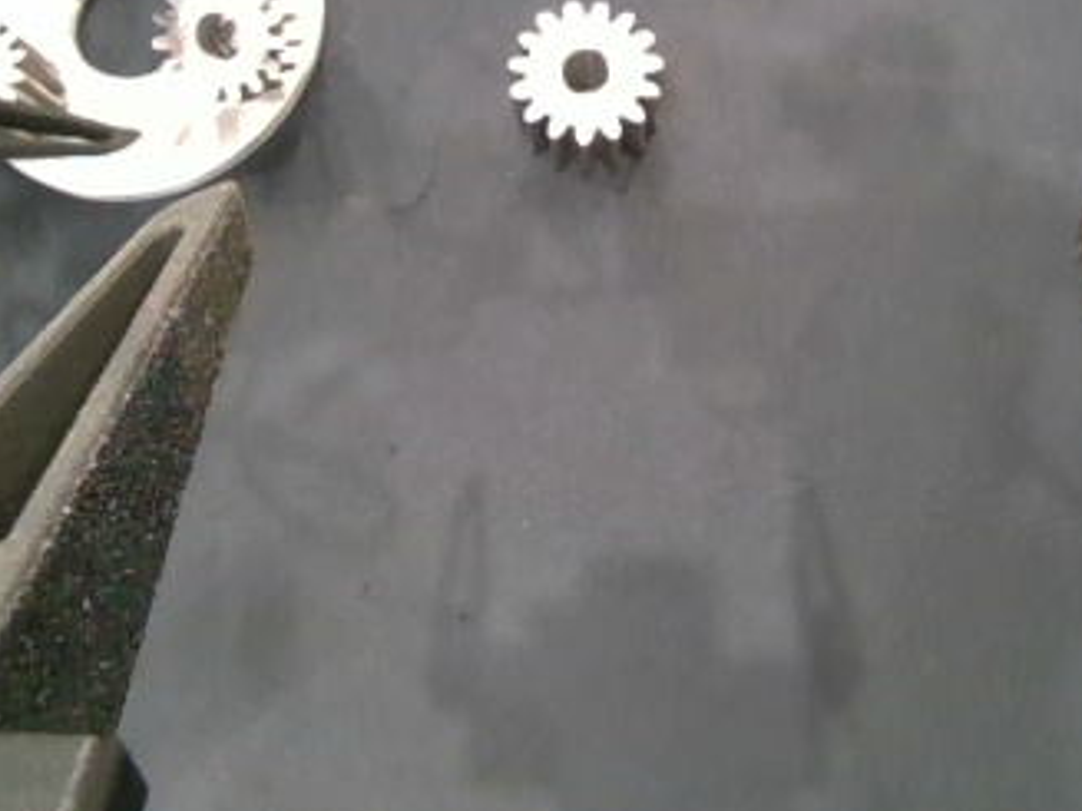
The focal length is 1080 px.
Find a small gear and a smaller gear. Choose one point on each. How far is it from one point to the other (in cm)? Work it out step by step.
Small gear: pixel (590, 67), depth ≈ 35.7 cm
Smaller gear: pixel (229, 38), depth ≈ 38.7 cm
Difference across the image ≈ 13.0 cm
Depth difference = 38.7 - 35.7 = 3.0 cm
Straight-line distance = √(difference across the image² + depth difference²) = √(13.0² + 3.0²) = 13.3 cm
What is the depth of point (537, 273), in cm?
36.5
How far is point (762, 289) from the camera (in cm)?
35.8
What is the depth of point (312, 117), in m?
0.38
